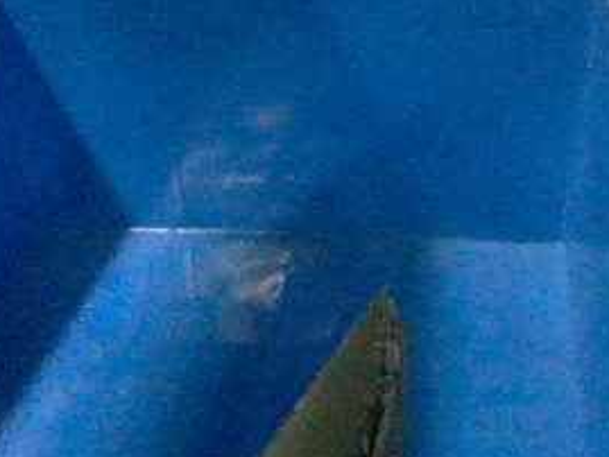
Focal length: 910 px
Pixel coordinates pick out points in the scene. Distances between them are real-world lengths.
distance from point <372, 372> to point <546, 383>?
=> 37.0 cm
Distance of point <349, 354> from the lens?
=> 9.0 cm
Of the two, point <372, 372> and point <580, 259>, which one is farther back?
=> point <580, 259>
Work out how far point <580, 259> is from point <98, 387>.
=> 24.4 cm
